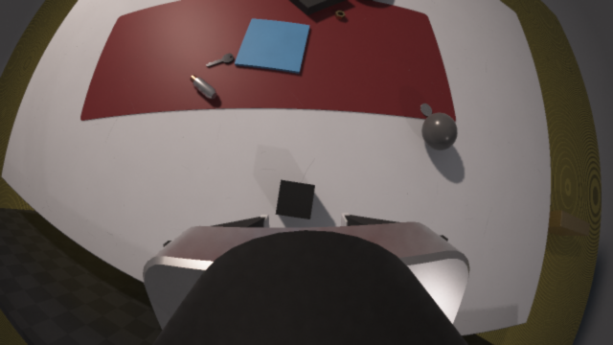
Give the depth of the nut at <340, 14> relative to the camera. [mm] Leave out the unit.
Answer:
360
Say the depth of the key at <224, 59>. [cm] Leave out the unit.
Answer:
32.5
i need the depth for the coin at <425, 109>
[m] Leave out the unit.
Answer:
0.341
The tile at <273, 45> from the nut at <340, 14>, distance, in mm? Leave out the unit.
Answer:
146
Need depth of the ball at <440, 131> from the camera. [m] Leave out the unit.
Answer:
0.286
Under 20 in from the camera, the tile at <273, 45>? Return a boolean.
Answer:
True
